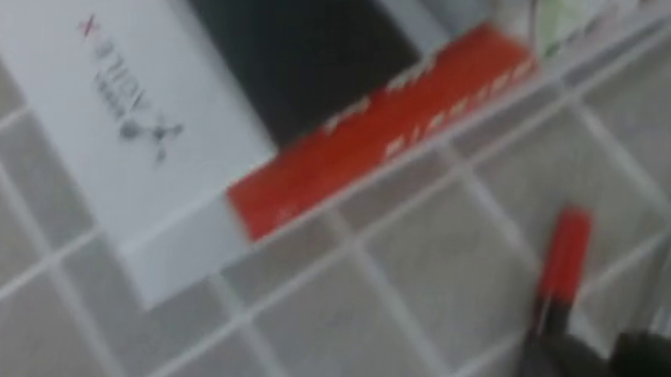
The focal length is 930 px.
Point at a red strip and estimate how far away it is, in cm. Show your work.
Location: (374, 142)
Endpoints: (239, 218), (518, 41)
Span in pixels = √((518 - 239)² + (218 - 41)²) = 330 px
Real span ≈ 9.8 cm
Distance = focal length · real span / span in pixels = 930 · 9.8 / 330 = 27.6 cm
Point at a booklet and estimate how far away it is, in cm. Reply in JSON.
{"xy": [68, 13], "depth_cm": 29.1}
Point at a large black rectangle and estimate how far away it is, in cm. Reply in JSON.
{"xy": [274, 3], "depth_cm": 28.2}
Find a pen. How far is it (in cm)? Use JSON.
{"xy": [565, 254], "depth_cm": 26.8}
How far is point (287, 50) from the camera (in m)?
0.277
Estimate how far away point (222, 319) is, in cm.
27.8
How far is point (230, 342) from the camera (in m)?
0.276
